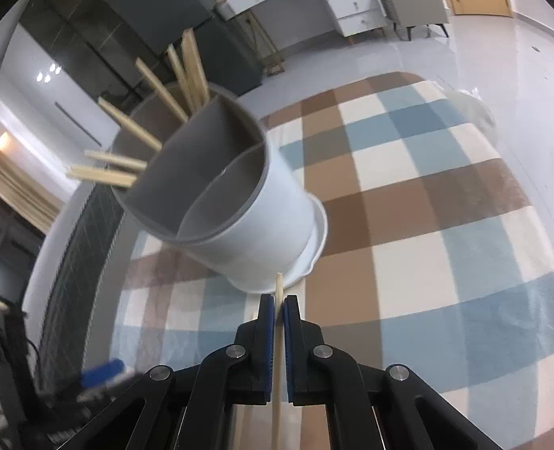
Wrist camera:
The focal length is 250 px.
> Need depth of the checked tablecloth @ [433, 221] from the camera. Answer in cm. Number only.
18.1
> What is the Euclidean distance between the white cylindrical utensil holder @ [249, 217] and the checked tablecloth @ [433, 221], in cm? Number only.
15.4
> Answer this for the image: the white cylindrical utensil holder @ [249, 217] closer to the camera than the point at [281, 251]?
Yes
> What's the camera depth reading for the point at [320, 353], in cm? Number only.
7.3
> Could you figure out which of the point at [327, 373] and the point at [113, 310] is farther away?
point at [113, 310]
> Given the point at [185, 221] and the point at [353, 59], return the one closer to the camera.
point at [185, 221]
